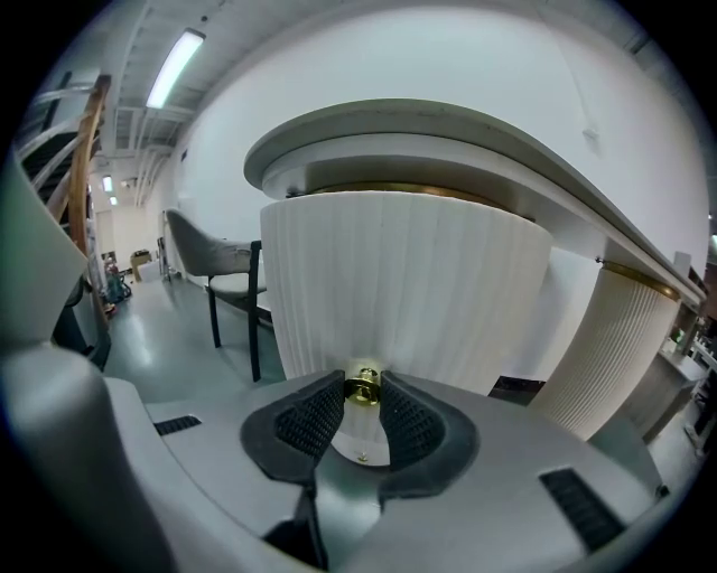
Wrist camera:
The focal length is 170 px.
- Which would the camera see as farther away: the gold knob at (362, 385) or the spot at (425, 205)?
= gold knob at (362, 385)
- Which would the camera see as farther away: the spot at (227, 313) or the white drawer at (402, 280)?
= spot at (227, 313)
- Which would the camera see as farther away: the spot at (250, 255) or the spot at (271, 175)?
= spot at (250, 255)
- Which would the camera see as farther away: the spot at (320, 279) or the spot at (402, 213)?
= spot at (320, 279)
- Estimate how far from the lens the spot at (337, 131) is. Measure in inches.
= 3.3
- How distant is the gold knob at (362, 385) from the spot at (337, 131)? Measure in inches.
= 6.4
